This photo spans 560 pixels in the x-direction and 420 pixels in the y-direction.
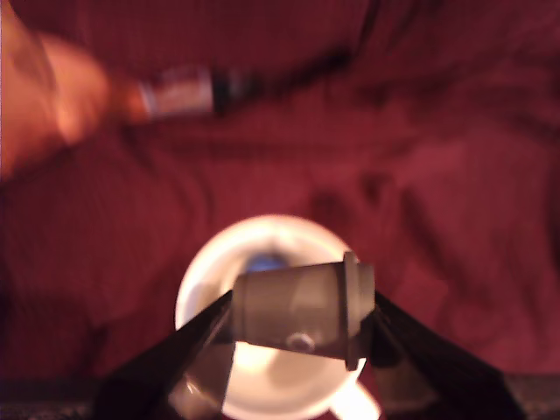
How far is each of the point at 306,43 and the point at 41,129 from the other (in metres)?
0.177

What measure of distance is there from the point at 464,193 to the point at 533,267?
0.219 ft

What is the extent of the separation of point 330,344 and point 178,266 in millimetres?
144

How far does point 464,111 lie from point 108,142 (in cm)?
23.6

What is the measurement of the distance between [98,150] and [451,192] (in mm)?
230

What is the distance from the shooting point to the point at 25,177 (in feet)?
0.761

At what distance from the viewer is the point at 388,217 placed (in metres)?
0.260

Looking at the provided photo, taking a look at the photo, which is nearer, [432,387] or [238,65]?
[432,387]

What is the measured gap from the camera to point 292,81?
0.840ft

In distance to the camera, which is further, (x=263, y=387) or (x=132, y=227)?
(x=132, y=227)

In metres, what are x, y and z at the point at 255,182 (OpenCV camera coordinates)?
(-0.017, -0.020, 0.256)

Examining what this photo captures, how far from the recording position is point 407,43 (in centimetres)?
23.3

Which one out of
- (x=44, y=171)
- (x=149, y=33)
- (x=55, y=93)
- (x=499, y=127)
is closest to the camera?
(x=149, y=33)

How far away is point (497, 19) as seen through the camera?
0.225m

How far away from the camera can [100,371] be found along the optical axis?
8.67 inches

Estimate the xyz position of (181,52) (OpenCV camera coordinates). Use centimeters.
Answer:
(-4.4, -7.1, 17.4)

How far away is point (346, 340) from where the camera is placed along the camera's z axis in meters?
0.111

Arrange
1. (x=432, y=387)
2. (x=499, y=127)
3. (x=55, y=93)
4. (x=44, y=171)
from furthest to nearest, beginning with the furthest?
(x=499, y=127), (x=55, y=93), (x=44, y=171), (x=432, y=387)

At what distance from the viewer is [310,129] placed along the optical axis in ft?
0.853

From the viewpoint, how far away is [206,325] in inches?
4.01

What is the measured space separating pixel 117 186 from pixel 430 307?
0.212 metres

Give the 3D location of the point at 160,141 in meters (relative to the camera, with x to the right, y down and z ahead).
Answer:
(-0.077, -0.045, 0.248)
